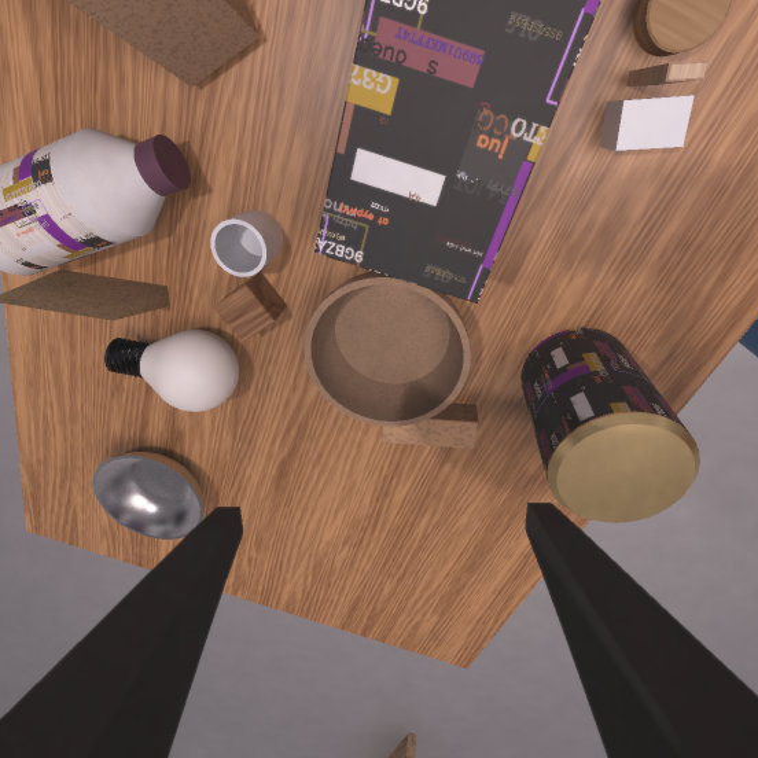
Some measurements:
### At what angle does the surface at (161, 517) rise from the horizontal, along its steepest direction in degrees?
About 49 deg

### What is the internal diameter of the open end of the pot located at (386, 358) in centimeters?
About 9.8 cm

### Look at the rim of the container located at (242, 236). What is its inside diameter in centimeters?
About 2.9 cm

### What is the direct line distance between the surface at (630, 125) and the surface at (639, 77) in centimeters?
About 2.4 cm

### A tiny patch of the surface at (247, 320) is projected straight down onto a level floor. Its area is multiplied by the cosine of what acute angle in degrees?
About 0 deg

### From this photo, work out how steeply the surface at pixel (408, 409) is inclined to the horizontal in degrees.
About 85 deg

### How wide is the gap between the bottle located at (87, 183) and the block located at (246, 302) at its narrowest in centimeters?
About 5.8 cm

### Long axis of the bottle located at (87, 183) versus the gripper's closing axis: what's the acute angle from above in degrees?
About 18 deg

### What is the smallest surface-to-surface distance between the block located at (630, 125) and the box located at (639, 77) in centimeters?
About 0.6 cm

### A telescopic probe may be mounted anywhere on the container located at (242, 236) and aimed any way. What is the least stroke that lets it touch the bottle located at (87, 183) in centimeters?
About 2.6 cm

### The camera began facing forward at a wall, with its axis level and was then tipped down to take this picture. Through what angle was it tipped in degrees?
About 59 deg

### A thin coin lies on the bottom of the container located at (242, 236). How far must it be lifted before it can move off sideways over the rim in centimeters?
About 3.4 cm

